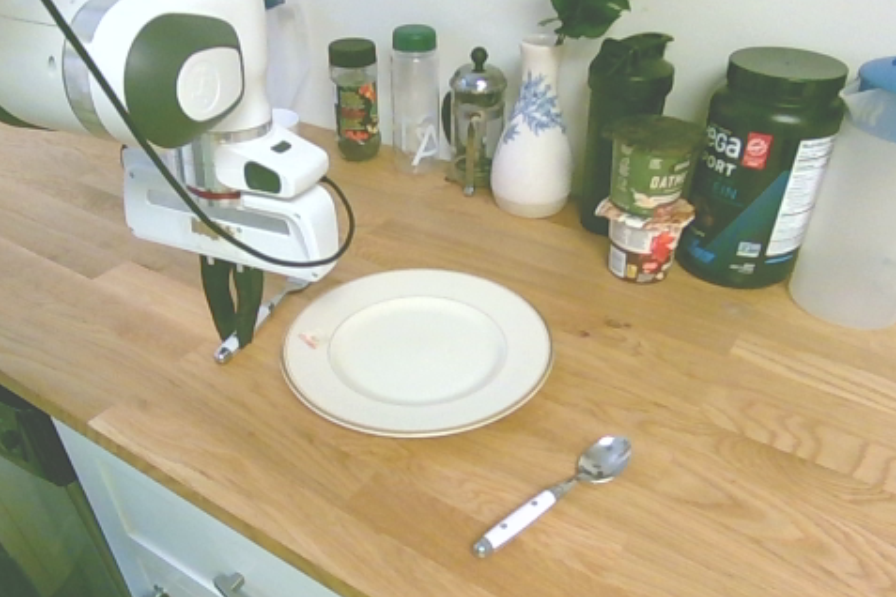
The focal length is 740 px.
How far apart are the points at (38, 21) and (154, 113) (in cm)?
9.2
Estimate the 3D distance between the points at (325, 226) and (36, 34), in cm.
23.9
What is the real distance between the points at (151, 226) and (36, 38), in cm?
21.5
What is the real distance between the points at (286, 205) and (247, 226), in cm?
5.5
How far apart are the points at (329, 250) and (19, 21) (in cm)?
26.6
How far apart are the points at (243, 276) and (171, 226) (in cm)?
7.5
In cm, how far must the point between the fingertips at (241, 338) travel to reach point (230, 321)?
2.5
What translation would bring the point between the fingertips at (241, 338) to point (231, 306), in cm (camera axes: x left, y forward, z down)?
0.3, -2.1, -3.0
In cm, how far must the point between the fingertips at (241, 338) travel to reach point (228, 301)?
4.6
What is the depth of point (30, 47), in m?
0.47
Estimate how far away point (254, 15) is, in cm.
54.3
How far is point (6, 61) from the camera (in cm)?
47.5
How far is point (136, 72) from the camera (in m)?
0.45
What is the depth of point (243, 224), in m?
0.63
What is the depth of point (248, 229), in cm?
62.7
